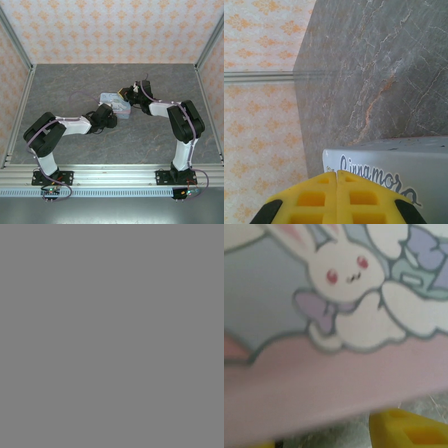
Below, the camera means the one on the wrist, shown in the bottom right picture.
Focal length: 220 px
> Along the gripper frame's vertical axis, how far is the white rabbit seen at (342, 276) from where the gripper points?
Seen from the wrist camera, the white rabbit seen at (342, 276) sits off the gripper axis vertically, at 6.4 cm up.
